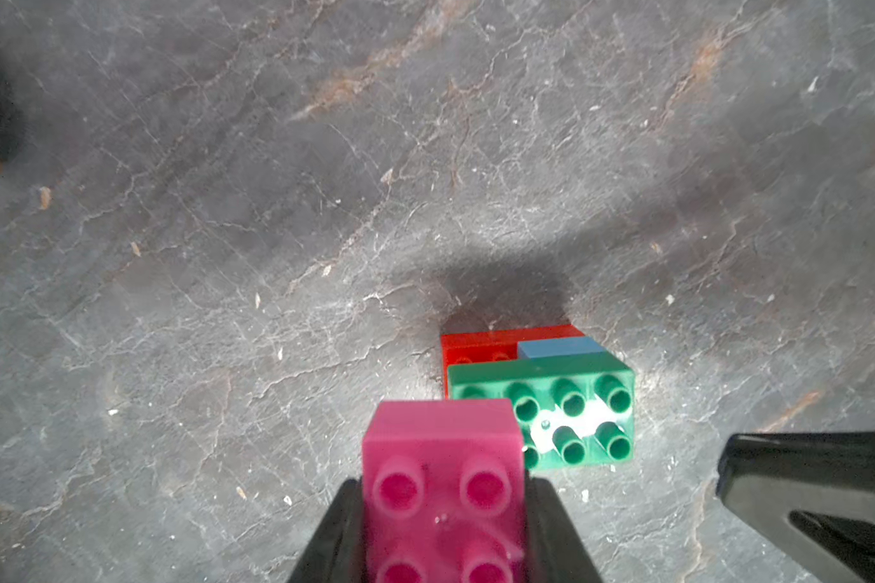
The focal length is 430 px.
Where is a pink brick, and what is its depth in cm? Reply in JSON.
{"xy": [441, 448], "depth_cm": 7.5}
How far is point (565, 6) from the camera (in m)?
0.109
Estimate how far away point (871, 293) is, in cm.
11.6
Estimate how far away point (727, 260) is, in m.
0.116
